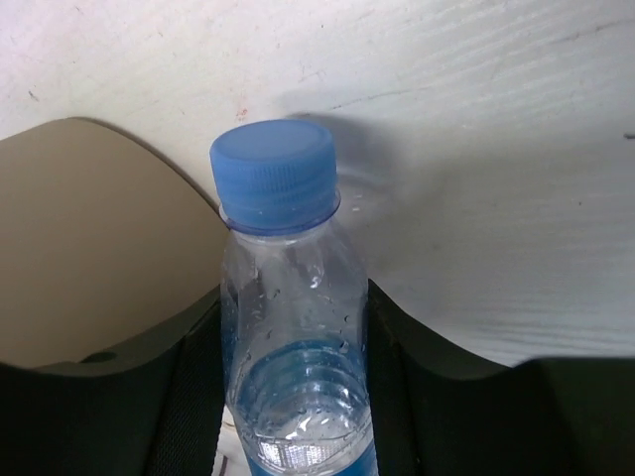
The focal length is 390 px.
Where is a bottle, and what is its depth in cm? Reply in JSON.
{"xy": [294, 288], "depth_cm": 10.8}
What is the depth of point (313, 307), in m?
0.111
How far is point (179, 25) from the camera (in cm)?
11.9
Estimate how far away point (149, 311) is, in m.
0.129
